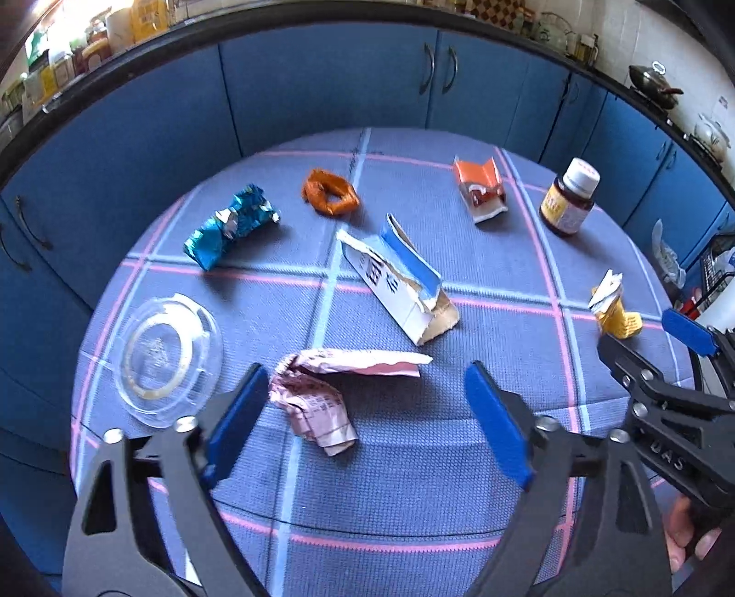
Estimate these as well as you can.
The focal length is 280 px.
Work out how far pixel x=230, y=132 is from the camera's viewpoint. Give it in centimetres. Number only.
31.2
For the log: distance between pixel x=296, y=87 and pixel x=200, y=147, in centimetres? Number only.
15.7
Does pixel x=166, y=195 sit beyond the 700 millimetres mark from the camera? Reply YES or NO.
NO
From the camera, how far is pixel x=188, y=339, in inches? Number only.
5.8
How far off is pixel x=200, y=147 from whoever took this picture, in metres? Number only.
0.298
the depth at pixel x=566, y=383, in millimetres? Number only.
143
